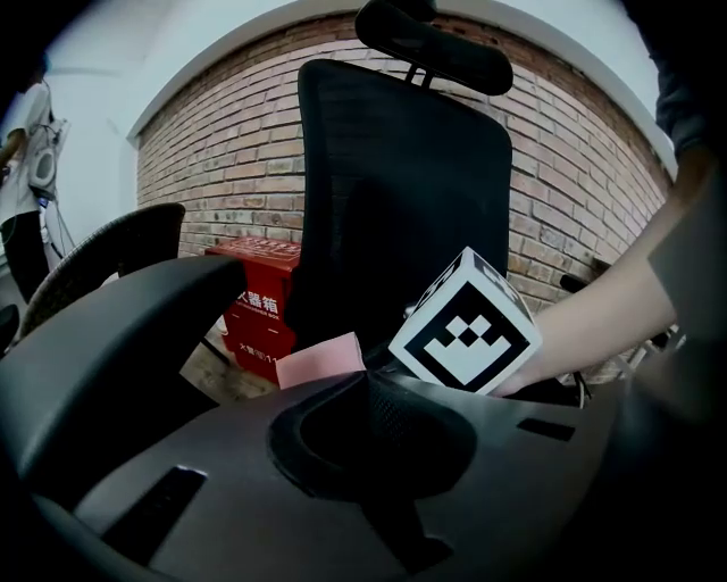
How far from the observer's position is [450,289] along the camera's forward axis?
8.3 cm

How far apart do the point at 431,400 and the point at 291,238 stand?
2.010ft

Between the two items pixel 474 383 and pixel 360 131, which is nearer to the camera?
pixel 474 383

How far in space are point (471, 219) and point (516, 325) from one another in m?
0.309

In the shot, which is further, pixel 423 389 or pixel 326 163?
pixel 326 163

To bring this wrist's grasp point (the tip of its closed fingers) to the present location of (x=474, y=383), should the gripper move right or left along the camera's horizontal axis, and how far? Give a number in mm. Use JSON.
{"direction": "right", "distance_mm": 56}

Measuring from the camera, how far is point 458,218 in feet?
0.962

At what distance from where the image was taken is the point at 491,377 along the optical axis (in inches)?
2.99

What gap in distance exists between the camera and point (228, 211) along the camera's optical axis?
1.905ft

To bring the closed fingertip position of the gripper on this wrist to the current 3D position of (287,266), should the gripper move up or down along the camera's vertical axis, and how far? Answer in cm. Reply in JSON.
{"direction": "up", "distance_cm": 10.2}

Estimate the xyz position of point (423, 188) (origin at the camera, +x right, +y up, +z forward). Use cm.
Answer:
(11.0, 17.8, 27.3)

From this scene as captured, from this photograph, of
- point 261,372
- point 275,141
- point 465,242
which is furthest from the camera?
point 261,372

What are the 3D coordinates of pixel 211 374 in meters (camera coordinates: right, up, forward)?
(-0.660, -0.386, 0.564)

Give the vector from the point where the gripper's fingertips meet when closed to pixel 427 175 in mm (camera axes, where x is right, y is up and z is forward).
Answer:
(113, 259, 161)

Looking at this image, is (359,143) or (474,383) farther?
(359,143)

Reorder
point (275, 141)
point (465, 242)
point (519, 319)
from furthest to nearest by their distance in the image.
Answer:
point (275, 141) > point (465, 242) > point (519, 319)

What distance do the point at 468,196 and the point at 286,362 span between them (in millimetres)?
425

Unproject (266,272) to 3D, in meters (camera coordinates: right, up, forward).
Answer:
(-0.231, 0.037, 0.384)

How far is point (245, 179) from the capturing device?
0.514 metres

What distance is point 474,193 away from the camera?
0.952ft

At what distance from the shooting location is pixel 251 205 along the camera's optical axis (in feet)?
1.801

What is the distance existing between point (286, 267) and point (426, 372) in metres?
0.361

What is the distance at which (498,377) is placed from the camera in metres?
0.074

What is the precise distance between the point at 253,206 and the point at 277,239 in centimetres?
17.4

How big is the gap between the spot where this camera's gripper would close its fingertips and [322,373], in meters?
0.101

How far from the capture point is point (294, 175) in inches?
18.85

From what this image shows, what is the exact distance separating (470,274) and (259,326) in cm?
56.5
